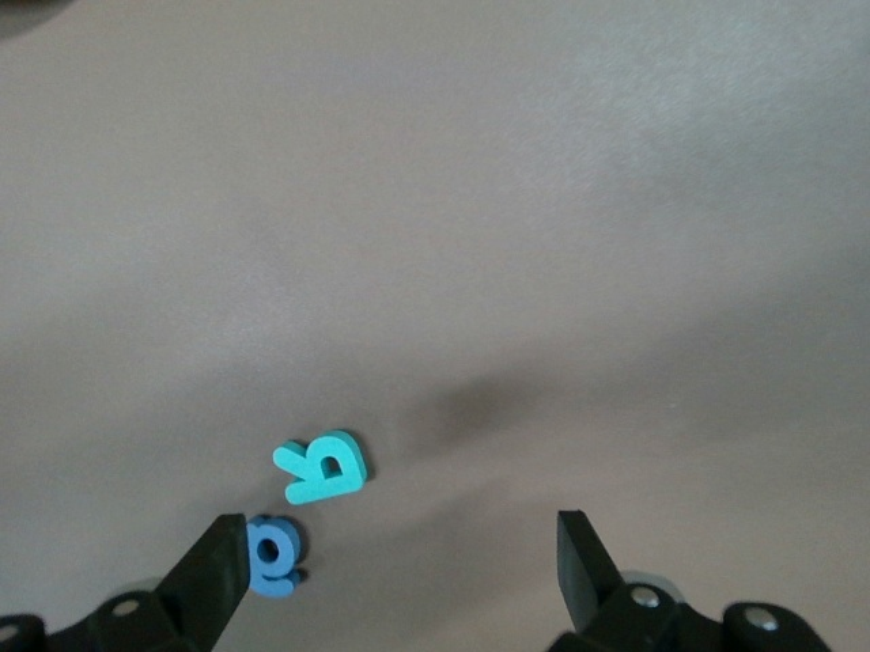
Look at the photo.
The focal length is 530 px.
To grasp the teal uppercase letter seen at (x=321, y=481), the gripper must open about thirty millimetres.
